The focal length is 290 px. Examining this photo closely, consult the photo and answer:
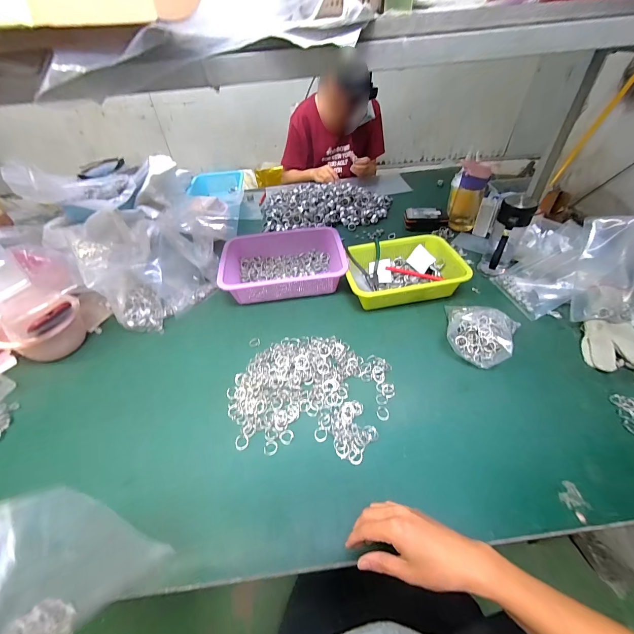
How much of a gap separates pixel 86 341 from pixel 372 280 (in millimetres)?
670

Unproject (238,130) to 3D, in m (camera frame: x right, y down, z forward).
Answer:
(-0.497, -1.185, 1.865)

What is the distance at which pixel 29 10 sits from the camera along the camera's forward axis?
28.5 centimetres

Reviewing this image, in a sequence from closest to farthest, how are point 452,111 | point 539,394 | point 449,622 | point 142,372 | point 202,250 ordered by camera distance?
point 449,622
point 539,394
point 142,372
point 202,250
point 452,111

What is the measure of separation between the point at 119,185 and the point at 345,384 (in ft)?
2.790

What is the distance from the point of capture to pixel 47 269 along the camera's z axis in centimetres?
72.2

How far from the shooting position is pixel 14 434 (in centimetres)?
51.6

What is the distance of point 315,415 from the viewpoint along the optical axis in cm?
50.2

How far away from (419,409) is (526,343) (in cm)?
26.6

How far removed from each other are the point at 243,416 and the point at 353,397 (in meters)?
0.195

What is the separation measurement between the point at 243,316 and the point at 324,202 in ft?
1.670

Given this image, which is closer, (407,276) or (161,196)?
(407,276)

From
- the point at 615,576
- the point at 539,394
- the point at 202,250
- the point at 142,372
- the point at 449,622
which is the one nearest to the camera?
the point at 449,622

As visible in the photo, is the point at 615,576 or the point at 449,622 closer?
the point at 449,622

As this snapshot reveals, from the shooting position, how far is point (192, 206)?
89.7 centimetres

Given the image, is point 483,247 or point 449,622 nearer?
point 449,622

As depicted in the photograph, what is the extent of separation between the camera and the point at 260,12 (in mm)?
339

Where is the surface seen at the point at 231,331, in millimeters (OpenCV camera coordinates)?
(-198, 34, 682)

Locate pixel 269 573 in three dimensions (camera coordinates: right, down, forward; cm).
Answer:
(-5.9, 31.7, 36.3)

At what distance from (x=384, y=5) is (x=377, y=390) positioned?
22.81 inches

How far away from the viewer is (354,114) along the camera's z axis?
113.1cm

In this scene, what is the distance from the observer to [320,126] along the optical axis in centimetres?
119.3

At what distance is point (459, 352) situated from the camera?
55.8cm
